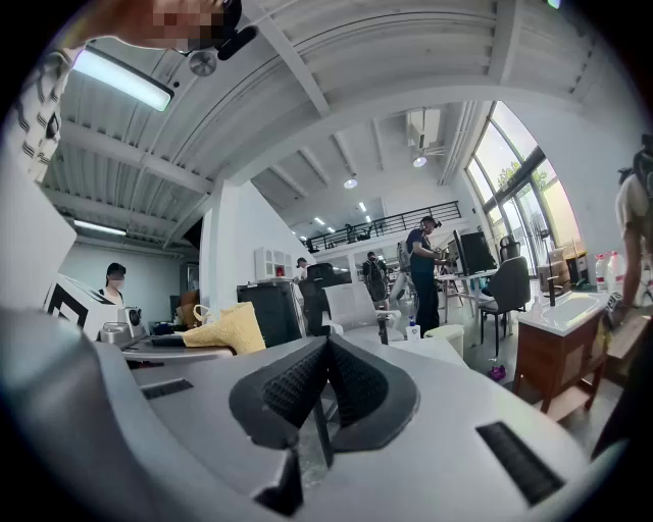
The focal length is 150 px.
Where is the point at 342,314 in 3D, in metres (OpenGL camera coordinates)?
(0.142, -0.490, -1.378)

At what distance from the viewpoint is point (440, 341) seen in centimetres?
67.3

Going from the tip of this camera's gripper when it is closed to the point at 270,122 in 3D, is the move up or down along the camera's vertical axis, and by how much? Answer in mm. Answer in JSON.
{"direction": "up", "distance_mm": 1518}

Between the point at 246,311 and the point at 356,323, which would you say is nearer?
the point at 246,311

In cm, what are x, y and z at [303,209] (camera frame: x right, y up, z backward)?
(-117.1, 261.7, -746.8)

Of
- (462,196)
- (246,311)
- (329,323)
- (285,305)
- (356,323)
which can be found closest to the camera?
(246,311)

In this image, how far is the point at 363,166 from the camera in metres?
6.027

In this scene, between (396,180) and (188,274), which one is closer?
(188,274)

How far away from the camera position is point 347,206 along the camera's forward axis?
22.734ft

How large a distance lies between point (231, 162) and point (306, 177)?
542.1 cm

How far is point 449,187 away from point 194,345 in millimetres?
8178

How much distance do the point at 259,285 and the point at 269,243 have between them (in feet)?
7.038

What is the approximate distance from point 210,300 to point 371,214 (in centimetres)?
778.3

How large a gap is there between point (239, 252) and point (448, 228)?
6.973 meters

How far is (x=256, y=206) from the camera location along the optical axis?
324.0 cm

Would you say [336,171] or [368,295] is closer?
[368,295]

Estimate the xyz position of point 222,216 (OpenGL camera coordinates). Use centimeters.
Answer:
(-119.0, 51.6, -153.8)

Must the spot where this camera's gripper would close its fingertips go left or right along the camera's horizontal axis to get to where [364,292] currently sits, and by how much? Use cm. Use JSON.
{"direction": "right", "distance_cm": 39.1}

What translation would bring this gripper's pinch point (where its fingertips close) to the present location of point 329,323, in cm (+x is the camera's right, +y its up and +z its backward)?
(2.5, -47.3, -114.4)

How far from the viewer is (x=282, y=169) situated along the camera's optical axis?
5.608 meters

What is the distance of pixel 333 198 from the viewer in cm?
711.5

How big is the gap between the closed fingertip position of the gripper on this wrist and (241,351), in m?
0.078

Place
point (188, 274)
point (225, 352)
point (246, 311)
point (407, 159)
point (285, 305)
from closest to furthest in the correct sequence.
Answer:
point (225, 352) → point (246, 311) → point (285, 305) → point (188, 274) → point (407, 159)

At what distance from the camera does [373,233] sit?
6.841 metres

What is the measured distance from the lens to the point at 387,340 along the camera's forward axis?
0.799 meters

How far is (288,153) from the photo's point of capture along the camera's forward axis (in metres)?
1.450

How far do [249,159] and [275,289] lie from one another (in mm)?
1489
